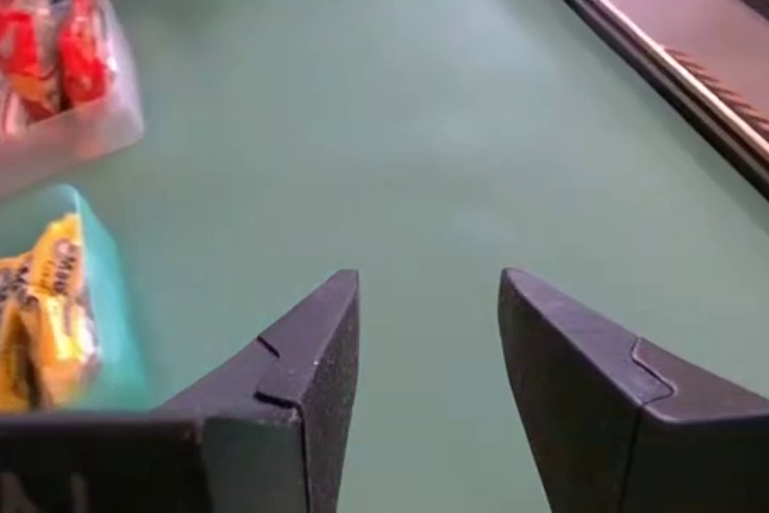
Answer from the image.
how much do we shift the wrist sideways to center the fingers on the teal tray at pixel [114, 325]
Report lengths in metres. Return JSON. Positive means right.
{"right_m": -0.212}
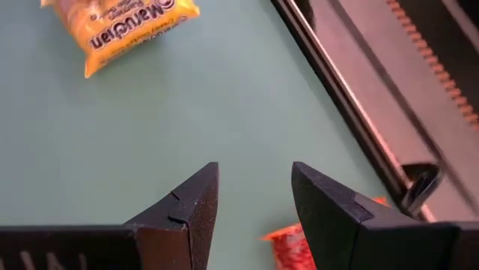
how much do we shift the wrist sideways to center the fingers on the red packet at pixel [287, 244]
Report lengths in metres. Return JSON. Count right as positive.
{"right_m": 0.039}
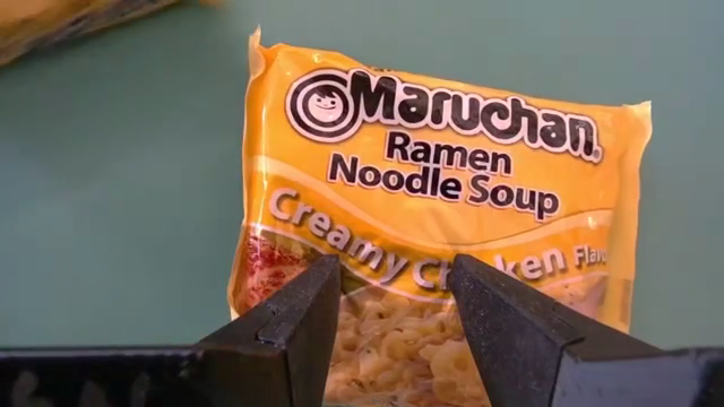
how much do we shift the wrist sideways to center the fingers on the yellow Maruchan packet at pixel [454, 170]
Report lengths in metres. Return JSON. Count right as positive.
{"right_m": 0.014}
